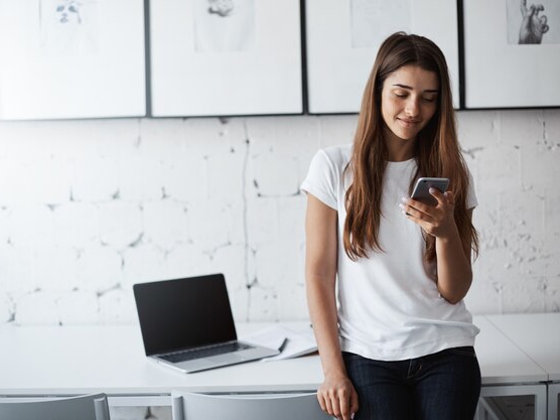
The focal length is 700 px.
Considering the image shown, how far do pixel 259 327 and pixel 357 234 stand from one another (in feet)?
2.19

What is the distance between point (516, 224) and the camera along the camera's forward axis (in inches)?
84.3

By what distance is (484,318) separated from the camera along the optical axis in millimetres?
2096

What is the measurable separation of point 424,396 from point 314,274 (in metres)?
0.34

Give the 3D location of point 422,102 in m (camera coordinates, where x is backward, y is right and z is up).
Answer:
(-1.50, 0.31, 0.23)

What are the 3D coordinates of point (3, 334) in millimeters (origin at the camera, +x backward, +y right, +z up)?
(-2054, -806, -364)

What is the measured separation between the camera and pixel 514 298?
7.08ft

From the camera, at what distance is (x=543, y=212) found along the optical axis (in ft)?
7.01

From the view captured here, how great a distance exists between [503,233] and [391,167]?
2.39ft

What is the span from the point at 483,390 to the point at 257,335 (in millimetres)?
642

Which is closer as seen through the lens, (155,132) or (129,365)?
(129,365)

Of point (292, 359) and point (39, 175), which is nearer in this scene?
point (292, 359)

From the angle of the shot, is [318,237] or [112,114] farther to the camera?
[112,114]

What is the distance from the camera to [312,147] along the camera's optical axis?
83.7 inches

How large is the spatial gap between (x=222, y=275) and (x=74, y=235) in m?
0.54

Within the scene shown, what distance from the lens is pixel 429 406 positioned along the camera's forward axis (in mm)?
1430

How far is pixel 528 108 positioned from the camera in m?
2.07

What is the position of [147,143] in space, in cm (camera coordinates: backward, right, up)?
(-213, -40, 20)

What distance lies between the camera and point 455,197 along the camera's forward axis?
157cm

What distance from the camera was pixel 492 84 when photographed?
81.3 inches

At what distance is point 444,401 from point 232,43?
3.87 feet
